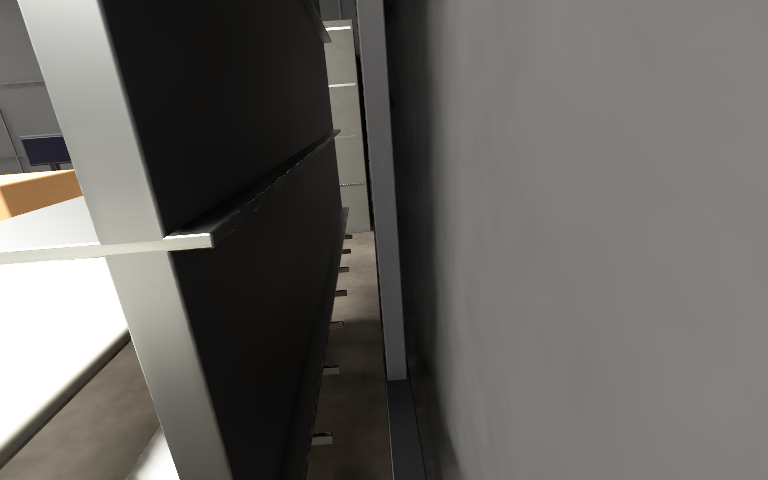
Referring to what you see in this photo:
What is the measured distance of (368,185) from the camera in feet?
14.126

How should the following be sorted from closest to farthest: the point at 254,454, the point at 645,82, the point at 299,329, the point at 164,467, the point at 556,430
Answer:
1. the point at 645,82
2. the point at 556,430
3. the point at 254,454
4. the point at 164,467
5. the point at 299,329

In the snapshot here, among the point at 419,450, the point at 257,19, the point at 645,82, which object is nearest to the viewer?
the point at 645,82

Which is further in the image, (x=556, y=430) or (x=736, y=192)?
(x=556, y=430)

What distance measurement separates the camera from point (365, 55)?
42.9 centimetres

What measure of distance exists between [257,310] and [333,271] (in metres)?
0.805

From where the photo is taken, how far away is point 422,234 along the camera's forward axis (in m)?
0.690

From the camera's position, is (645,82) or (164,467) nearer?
(645,82)

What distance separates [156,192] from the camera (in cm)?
32.6

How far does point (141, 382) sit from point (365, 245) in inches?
75.10

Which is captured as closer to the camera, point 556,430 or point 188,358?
point 556,430

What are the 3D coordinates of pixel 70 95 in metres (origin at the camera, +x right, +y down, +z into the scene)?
(-0.243, -0.112, 0.294)

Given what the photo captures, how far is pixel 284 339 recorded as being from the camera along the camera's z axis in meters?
0.705

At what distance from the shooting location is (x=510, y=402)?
26.9 centimetres

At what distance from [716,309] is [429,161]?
1.514 ft

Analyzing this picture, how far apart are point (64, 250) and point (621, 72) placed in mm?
421

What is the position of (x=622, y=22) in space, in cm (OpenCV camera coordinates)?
(7.7, -7.0, 12.3)

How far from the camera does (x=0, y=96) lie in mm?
3833

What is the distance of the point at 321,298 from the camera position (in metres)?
1.178

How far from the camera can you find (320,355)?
902 millimetres

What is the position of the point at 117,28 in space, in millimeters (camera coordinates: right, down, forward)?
(-205, -163, 292)

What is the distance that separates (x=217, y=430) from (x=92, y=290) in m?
0.717

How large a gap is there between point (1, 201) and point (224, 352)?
1270 millimetres
